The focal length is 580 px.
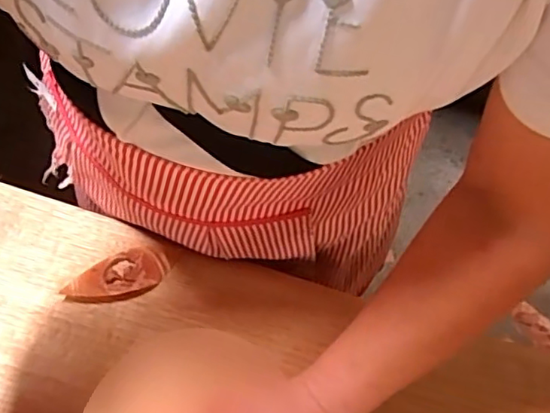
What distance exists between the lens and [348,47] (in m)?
0.23

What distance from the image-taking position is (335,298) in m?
0.54

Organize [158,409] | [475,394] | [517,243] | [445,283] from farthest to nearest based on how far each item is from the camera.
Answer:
[475,394] > [158,409] > [445,283] > [517,243]

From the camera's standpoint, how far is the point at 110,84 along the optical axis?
27.4cm

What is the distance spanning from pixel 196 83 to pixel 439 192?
73.3 centimetres

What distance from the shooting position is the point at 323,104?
0.25 meters

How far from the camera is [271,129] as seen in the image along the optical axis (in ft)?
0.88

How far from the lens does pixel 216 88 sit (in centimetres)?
25.3

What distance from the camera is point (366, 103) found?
0.841 feet

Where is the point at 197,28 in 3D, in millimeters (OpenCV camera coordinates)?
(-31, -71, 227)

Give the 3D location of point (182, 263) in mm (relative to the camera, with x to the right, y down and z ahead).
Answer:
(-86, 53, 528)

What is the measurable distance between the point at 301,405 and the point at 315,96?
278 mm

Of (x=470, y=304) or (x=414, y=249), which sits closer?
(x=470, y=304)

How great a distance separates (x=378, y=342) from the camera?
408 millimetres

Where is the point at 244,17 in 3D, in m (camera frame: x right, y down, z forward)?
(-0.012, -0.073, 0.223)

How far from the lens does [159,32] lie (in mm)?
234

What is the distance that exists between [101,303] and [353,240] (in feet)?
0.80

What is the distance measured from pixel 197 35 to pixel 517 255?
8.68 inches

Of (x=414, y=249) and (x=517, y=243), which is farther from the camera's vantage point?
(x=414, y=249)

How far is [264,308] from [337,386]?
11.7 centimetres

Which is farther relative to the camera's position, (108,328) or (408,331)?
(108,328)

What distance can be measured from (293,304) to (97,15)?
0.35 meters

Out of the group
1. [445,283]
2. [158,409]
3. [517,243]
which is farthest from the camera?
[158,409]
